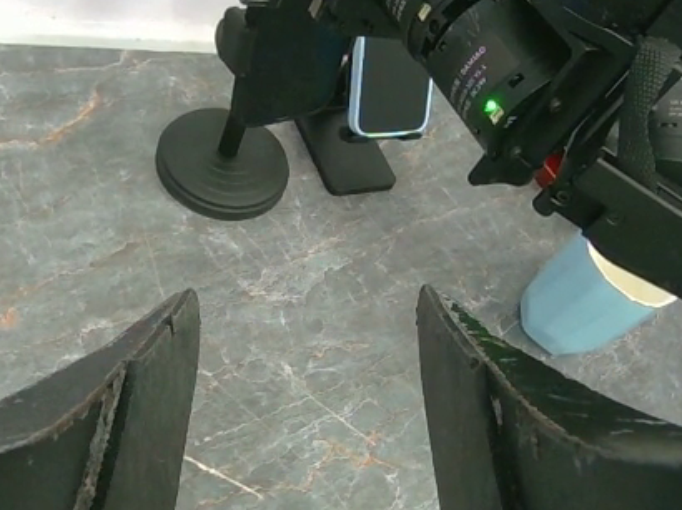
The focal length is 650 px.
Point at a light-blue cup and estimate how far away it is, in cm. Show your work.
Position in the image: (581, 303)
Edge pixels: (541, 270), (623, 334)
Span in the image = √((623 - 541)² + (334 - 270)²) = 104 px
Physical span ≈ 7.7 cm
Depth = focal length · physical span / span in the image = 650 · 7.7 / 104 = 48.1 cm
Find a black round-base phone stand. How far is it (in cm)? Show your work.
Position in the image: (218, 166)
Edge pixels: (160, 137), (281, 195)
Span in the image = √((281 - 160)² + (195 - 137)²) = 134 px
Physical span ≈ 10.9 cm
Depth = focal length · physical span / span in the image = 650 · 10.9 / 134 = 52.9 cm
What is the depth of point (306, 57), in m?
0.39
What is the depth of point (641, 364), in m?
0.58
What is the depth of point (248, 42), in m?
0.37
